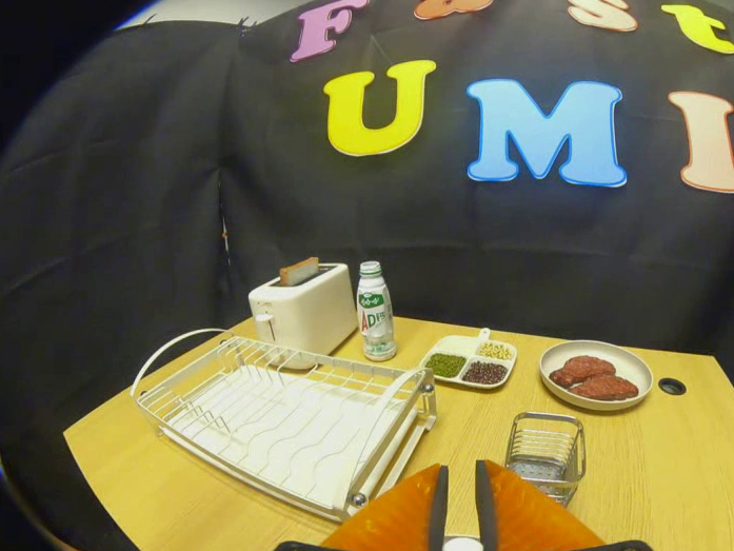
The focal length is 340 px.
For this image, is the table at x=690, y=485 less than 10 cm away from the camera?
no
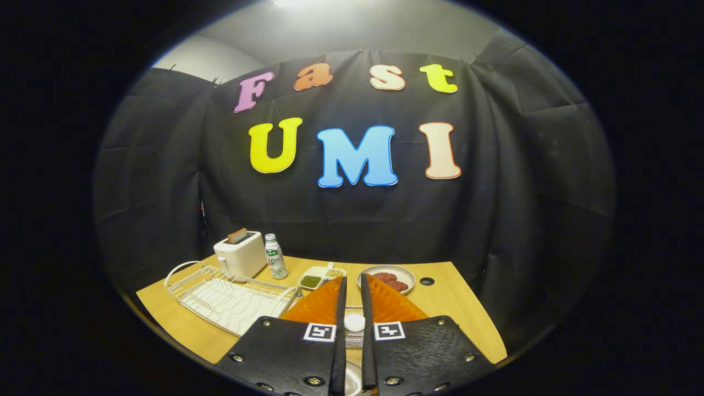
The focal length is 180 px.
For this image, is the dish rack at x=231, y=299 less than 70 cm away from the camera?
yes
